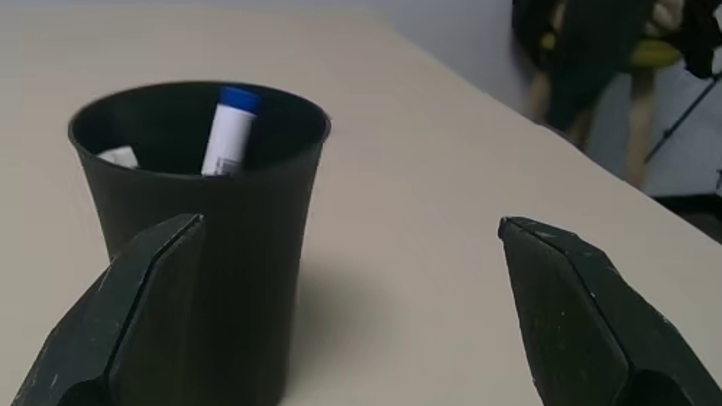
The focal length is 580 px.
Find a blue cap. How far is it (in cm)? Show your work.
Location: (239, 100)
Endpoints: (220, 93), (260, 105)
Apparent size = √((260 - 220)² + (105 - 93)²) = 42 px
Physical size ≈ 1.7 cm
Distance = focal length × physical size / apparent size = 580 × 1.7 / 42 = 23.5 cm
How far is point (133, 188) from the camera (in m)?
0.17
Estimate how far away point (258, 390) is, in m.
0.23
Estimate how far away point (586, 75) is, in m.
1.37
